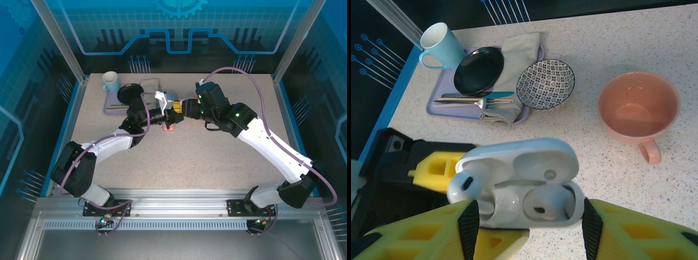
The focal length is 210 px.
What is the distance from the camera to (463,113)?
537mm

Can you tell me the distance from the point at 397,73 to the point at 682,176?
2.738ft

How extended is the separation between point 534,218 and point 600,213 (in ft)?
0.133

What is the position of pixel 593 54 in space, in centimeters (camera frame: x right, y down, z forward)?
(15.5, -17.8, 47.9)

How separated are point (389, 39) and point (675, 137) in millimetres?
835

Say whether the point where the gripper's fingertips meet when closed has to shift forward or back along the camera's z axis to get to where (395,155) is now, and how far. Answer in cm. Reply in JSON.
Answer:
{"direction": "forward", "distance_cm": 5.4}

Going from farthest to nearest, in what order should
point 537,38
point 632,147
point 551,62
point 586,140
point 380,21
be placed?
point 380,21, point 537,38, point 551,62, point 586,140, point 632,147

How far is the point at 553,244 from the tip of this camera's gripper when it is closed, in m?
0.312

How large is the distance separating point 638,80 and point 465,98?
38.9 cm

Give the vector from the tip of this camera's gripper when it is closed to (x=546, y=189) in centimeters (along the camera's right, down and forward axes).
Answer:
(0.9, -0.7, 0.9)

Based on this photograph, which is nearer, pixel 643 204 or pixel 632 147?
pixel 643 204

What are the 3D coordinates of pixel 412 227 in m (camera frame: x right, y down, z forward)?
(-0.037, 0.031, 0.068)

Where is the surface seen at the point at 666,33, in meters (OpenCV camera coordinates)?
(0.295, -0.206, 0.437)

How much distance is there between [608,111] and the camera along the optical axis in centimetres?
38.4

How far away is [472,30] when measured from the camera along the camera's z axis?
66.5 centimetres

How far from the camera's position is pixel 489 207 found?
0.108 meters

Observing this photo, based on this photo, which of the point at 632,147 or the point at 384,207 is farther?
the point at 632,147

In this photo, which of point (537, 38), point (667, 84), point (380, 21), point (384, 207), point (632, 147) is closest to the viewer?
point (384, 207)

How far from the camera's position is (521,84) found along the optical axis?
44.6cm

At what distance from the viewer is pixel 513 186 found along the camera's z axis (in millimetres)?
107

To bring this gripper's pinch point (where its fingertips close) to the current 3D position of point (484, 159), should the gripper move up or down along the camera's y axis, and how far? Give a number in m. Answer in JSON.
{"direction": "up", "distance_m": 0.022}

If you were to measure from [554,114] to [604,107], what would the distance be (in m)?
0.115

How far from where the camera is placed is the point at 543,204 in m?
0.101

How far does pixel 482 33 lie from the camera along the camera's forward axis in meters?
0.641

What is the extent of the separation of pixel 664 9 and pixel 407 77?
0.743m

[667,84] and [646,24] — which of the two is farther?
[646,24]

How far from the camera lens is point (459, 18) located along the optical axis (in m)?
0.652
